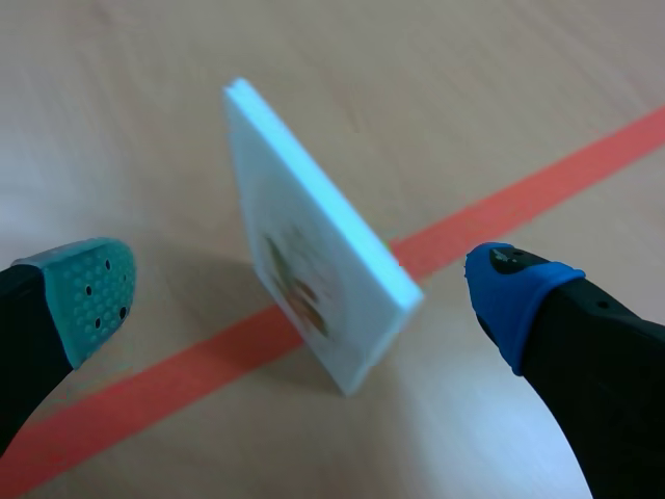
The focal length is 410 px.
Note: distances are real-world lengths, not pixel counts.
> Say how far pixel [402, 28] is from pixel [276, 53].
approx. 79 mm
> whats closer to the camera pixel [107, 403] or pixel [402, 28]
pixel [107, 403]
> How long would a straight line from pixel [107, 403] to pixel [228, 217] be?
approx. 88 mm
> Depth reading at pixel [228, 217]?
approx. 186 mm
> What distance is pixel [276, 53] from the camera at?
approx. 232 mm
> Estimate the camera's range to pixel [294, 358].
approx. 160 mm
